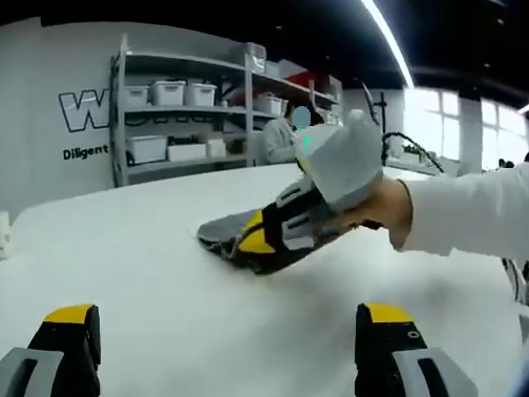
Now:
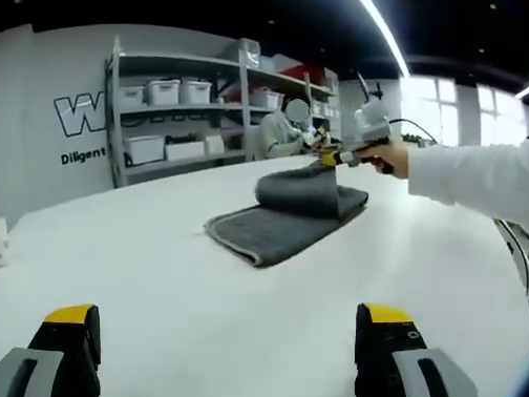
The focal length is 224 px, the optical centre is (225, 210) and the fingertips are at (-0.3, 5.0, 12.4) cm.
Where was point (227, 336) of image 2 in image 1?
[226, 339]
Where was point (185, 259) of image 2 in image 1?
[185, 262]
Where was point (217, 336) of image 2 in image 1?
[217, 339]
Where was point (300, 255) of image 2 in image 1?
[299, 263]
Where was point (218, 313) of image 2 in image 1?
[218, 316]
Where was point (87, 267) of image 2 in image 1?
[89, 266]
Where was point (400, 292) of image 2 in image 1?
[395, 300]
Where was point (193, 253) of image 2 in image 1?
[192, 257]
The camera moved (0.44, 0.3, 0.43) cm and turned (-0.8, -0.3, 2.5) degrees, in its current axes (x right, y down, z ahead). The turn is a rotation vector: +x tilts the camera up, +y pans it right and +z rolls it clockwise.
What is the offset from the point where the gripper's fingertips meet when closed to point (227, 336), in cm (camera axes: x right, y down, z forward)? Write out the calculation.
Same point in image 1: (226, 339)
Lens distortion: too large to triangulate
Depth ~ 17.3 cm
Right of the camera ~ 0.1 cm
Down from the camera ~ 11.0 cm
Offset = (right, down, depth) - fingertips = (0.1, 11.0, 17.3) - (-0.3, 5.0, 12.4) = (0.4, 6.0, 4.9) cm
Between the fingers? no
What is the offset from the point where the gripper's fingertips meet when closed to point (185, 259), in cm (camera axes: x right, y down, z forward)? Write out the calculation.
Same point in image 1: (185, 262)
Lens distortion: small
Without the rotation = (185, 262) rotated by (0.8, 0.3, -2.5) degrees = (189, 260)
Parallax in x = 189 - 185 = 4 px, too small to triangulate
Depth ~ 30.5 cm
Right of the camera ~ -5.7 cm
Down from the camera ~ 7.0 cm
Offset = (right, down, depth) - fingertips = (-5.7, 7.0, 30.5) - (-0.3, 5.0, 12.4) = (-5.4, 2.0, 18.1) cm
Between the fingers? no
